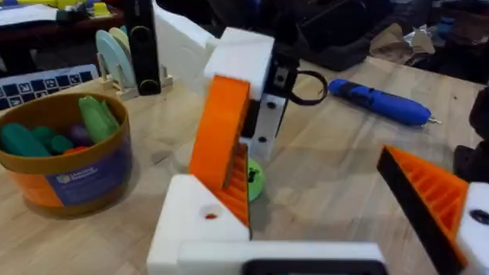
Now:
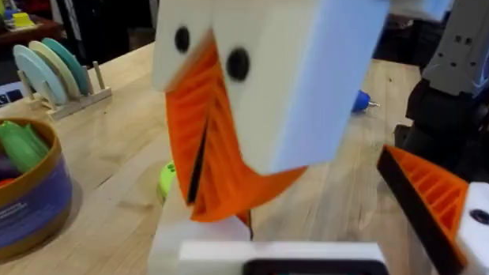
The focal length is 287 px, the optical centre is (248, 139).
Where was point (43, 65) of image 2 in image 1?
[119, 50]
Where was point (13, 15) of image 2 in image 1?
[94, 4]
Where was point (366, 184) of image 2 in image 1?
hidden
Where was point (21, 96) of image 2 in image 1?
[91, 78]
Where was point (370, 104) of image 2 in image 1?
[429, 120]
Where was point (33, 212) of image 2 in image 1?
[101, 178]
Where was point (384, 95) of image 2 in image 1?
[446, 112]
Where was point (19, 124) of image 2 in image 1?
[97, 99]
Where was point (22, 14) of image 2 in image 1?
[101, 4]
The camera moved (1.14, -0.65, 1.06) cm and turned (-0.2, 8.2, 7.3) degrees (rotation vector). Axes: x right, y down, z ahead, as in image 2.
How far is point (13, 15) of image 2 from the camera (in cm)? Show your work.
In image 1: (94, 4)
Lens distortion: small
Without the rotation = (94, 4) rotated by (0.2, -8.2, -7.3) degrees = (18, 15)
Shift in x = 18 - 13 = 5 px, too small to triangulate
Depth by eye ≈ 127.2 cm
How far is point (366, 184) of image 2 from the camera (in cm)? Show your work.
In image 1: hidden, so can't triangulate
Depth by eye ≈ 42.0 cm
